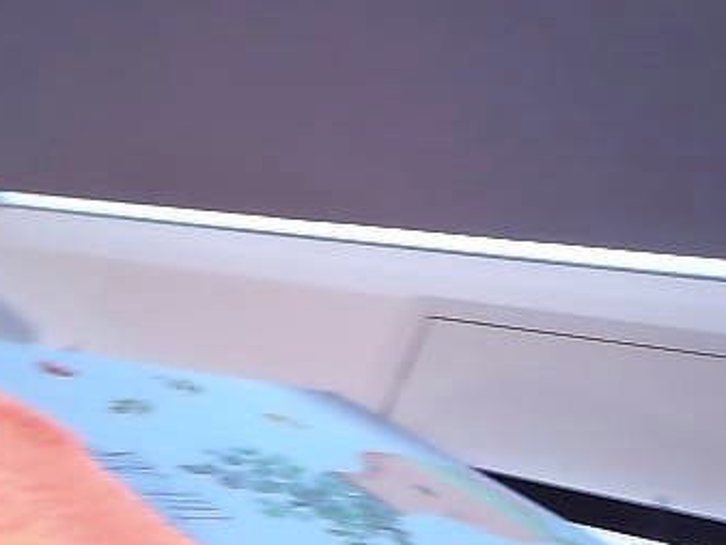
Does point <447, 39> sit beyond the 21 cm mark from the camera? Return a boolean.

True

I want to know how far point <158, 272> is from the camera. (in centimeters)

53.4 cm.

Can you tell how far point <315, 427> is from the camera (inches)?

13.4 in.

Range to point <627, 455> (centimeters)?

38.2 cm.

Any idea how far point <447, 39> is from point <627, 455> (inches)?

7.0 in.

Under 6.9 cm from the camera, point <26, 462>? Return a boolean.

False

